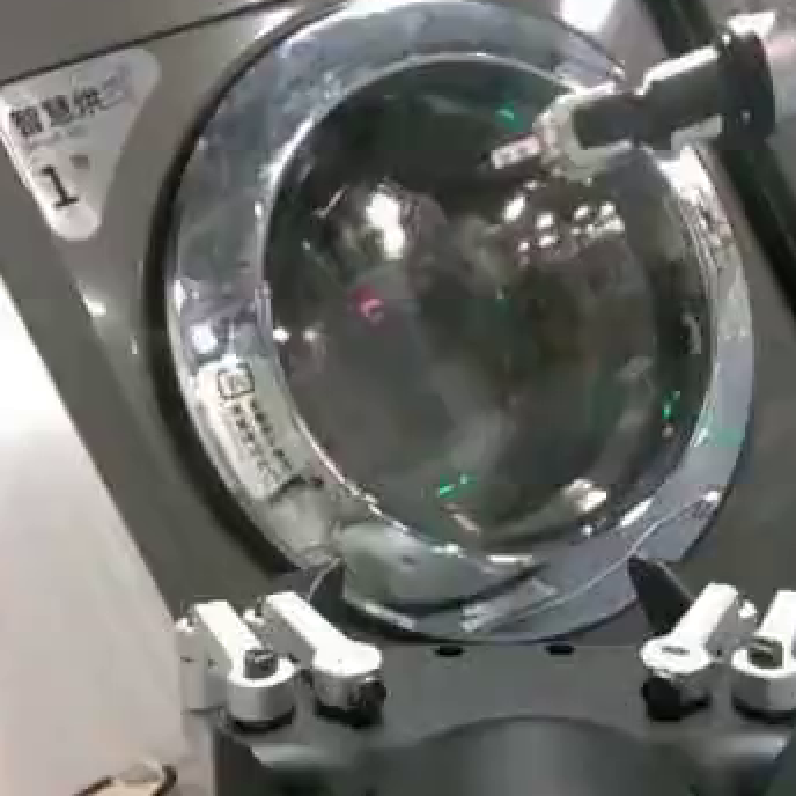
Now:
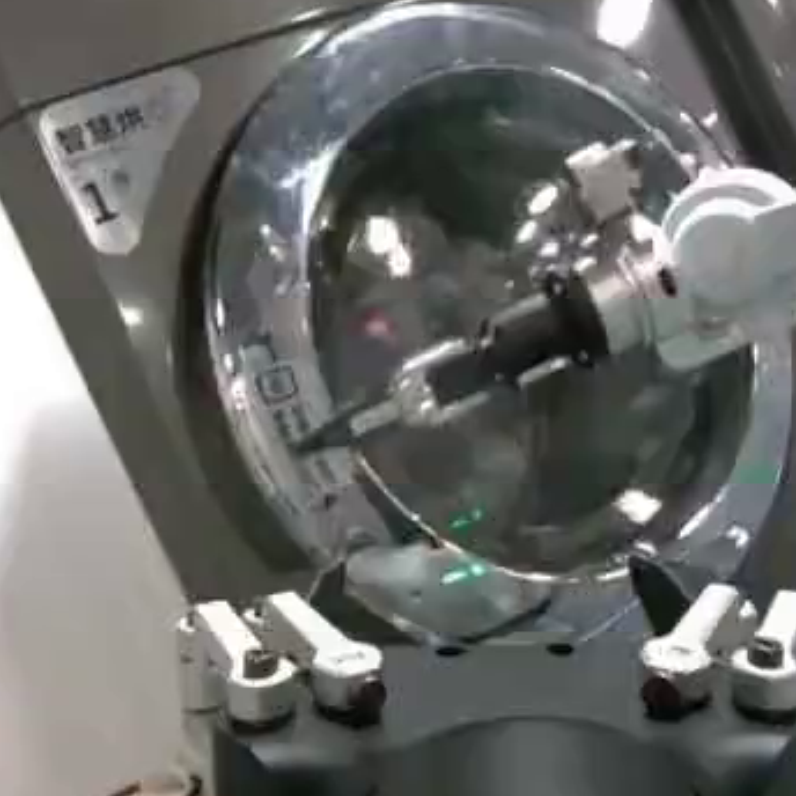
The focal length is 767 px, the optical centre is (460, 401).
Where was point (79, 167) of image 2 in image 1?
[37, 150]
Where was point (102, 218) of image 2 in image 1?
[62, 202]
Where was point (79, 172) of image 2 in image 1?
[37, 155]
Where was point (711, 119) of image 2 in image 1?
hidden
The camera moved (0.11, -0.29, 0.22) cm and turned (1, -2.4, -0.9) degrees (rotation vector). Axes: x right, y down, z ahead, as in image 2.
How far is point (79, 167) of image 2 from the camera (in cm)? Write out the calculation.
Same point in image 1: (37, 150)
Lens distortion: small
Without the rotation = (37, 150) rotated by (-1, 2.4, 0.9) degrees = (84, 164)
Parallax in x = 84 - 79 = 5 px, too small to triangulate
Estimated depth ≈ 57.8 cm
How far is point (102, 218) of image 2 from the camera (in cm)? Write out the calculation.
Same point in image 1: (62, 202)
Lens distortion: small
Without the rotation = (62, 202) rotated by (-1, 2.4, 0.9) degrees = (107, 214)
Parallax in x = 107 - 102 = 5 px, too small to triangulate
Estimated depth ≈ 57.7 cm
